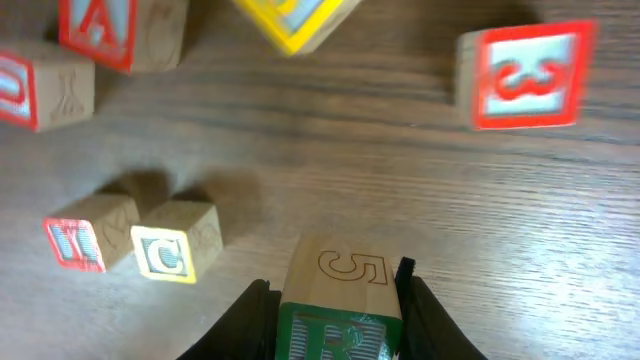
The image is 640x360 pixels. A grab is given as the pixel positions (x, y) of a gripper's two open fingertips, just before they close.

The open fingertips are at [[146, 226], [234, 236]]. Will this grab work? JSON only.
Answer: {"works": true}

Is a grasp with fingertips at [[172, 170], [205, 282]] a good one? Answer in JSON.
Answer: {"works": true}

